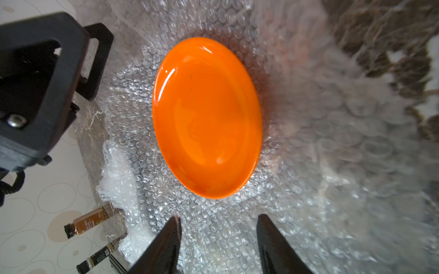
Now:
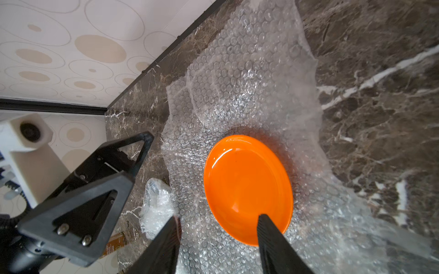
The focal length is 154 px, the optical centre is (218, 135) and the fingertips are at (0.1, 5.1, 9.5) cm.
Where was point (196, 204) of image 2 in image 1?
[148, 153]
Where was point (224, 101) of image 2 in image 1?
out of view
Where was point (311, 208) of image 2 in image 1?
[287, 129]
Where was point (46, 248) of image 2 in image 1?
out of view
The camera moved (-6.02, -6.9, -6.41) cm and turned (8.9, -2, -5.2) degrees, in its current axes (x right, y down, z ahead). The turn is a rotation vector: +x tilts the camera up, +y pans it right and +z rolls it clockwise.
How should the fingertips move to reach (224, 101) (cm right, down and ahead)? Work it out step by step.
Same point in image 1: out of view, so can't triangulate
Depth by eye: about 26.8 cm
Right of the camera: about 1.1 cm
Down from the camera: about -5.7 cm
From the fingertips = (right, down, depth) - fingertips = (1.1, -5.7, 26.8) - (0.1, 5.1, 9.5) = (1.0, -10.8, 17.3) cm
If I closed now, would that point be between the fingertips? no
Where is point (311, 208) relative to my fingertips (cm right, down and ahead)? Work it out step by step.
Same point in image 1: (287, 129)
Lens distortion: small, but non-square pixels can throw off triangulation
Depth by eye: about 18.9 cm
Right of the camera: about 11.4 cm
Down from the camera: about 8.4 cm
From the fingertips = (right, down, depth) - fingertips = (11.4, 8.4, 18.9) - (0.1, 5.1, 9.5) = (11.3, 3.3, 9.4) cm
If I closed now, would that point be between the fingertips? no
